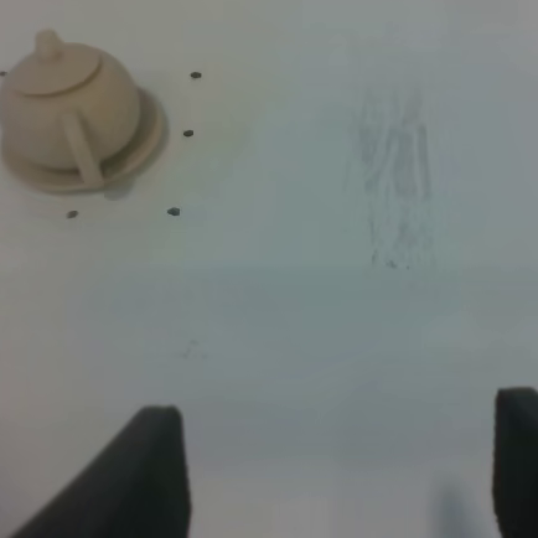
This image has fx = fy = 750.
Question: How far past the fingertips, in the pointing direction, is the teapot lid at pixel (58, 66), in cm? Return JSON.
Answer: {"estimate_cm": 36.5}

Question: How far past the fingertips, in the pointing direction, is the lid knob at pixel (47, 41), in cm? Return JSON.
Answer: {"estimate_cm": 37.7}

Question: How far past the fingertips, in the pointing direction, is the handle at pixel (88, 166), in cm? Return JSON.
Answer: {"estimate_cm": 34.8}

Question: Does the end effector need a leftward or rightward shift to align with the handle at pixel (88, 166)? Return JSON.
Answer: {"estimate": "left"}

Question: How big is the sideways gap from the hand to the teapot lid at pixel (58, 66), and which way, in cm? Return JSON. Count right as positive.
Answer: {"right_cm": -13.9}

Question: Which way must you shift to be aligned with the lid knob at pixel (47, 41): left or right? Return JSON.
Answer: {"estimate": "left"}

